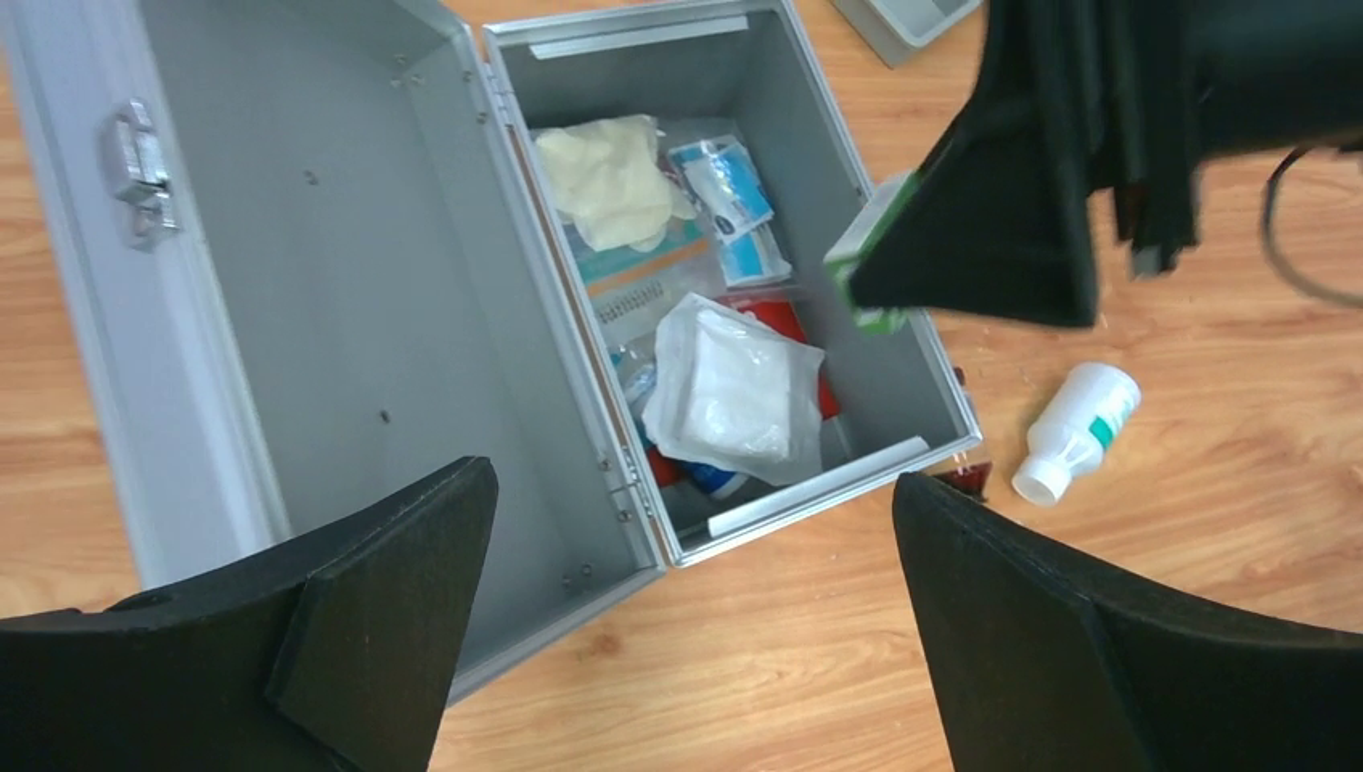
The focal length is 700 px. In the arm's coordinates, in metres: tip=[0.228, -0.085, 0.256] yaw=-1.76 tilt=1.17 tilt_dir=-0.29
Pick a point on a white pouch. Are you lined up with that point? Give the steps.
White pouch: at (732, 386)
Going straight down, the gripper lands at: (612, 529)
Error right in the image ≈ 0.064 m
Error up in the image ≈ 0.079 m
Image right, in the arm's axes = (cos(yaw), sin(yaw)) = (cos(-1.76), sin(-1.76)) = (-0.188, -0.982)
Image up, in the arm's axes = (-sin(yaw), cos(yaw)) = (0.982, -0.188)
Move = error right * image right + error up * image up = 0.064 * (-0.188, -0.982) + 0.079 * (0.982, -0.188) = (0.066, -0.078) m
Goal = tip + move = (0.228, -0.085) + (0.066, -0.078) = (0.294, -0.163) m
Distance to move = sqrt(0.066^2 + (-0.078)^2) = 0.102 m
Lined up (within 0.02 m)? 0.102 >= 0.02, so no
